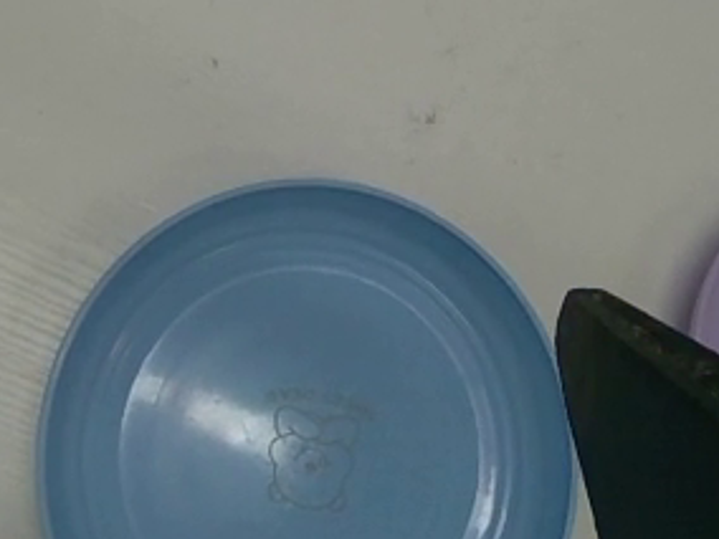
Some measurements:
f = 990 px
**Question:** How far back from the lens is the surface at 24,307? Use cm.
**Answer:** 36.1 cm

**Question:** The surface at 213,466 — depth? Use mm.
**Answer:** 364 mm

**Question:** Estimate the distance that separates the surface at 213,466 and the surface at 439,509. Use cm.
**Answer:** 8.8 cm

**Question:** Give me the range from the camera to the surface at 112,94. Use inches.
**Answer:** 15.3 in

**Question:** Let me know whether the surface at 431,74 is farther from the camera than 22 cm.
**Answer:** yes

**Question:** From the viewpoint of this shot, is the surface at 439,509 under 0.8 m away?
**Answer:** yes

